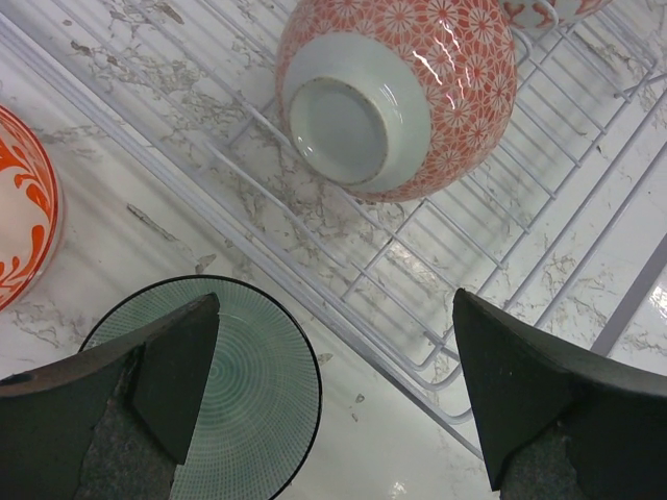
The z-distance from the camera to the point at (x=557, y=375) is 7.8 cm.
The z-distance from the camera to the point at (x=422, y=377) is 25.8 cm.
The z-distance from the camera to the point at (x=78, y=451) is 7.0 cm.
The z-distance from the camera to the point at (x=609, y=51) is 30.4 cm.
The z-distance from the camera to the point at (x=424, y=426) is 25.5 cm.
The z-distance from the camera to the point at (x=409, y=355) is 25.8 cm.
